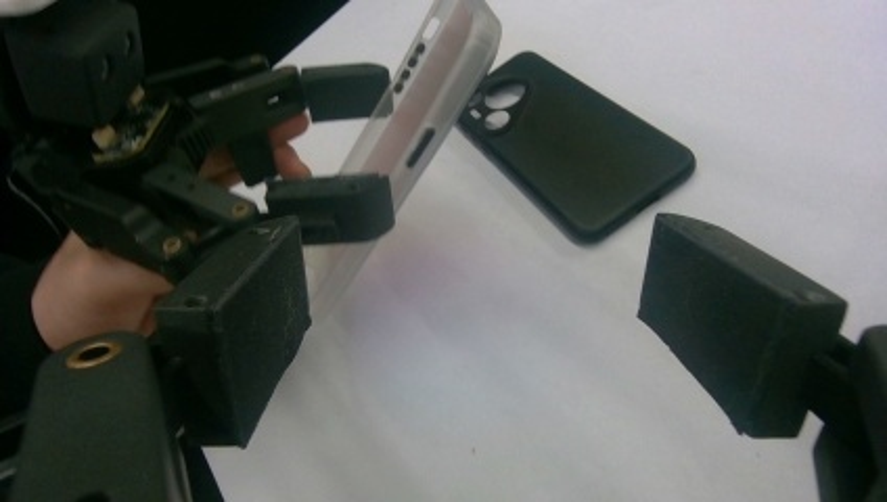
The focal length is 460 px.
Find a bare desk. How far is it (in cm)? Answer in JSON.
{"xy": [471, 346], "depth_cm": 23.5}
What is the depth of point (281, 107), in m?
0.198
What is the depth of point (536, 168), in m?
0.270
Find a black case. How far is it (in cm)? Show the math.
Position in the image: (574, 147)
Opposite edges: (525, 189), (611, 100)
Apparent size = √((611 − 525)² + (189 − 100)²) = 124 px
Actual size ≈ 7.8 cm
Depth = focal length × actual size / apparent size = 460 × 7.8 / 124 = 28.9 cm
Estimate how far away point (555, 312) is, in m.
0.227
